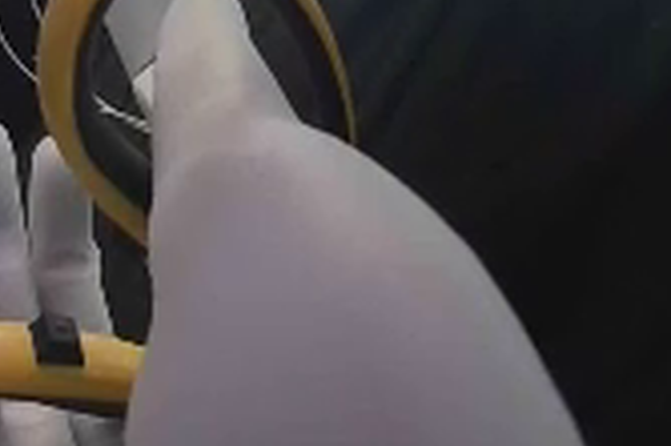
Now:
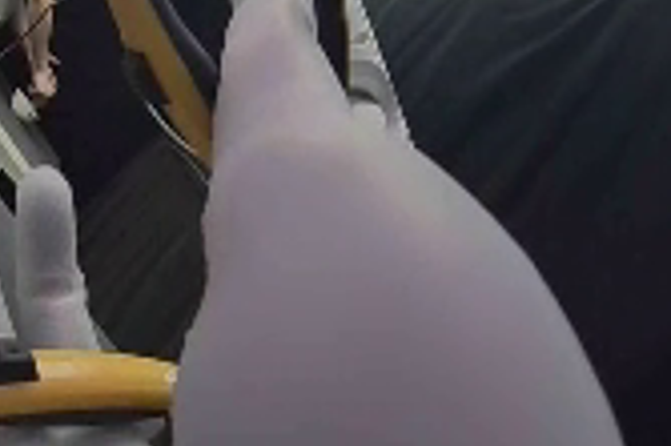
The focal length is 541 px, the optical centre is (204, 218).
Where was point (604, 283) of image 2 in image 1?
[488, 162]
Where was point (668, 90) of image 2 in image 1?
out of view
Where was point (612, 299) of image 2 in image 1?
[498, 175]
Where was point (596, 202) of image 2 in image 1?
[473, 90]
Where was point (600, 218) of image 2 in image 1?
[478, 104]
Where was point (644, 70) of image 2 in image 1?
out of view
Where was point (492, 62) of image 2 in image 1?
out of view
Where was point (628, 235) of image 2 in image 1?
[506, 114]
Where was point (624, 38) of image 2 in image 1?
out of view
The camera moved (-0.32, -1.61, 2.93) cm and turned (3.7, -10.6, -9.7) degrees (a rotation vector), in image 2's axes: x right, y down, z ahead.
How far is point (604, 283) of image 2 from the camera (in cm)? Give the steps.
Match in image 1: (488, 162)
Lens distortion: too large to triangulate
Depth by eye ≈ 89.4 cm
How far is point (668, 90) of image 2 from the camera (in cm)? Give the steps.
Match in image 1: out of view, so can't triangulate
Depth by eye ≈ 99.3 cm
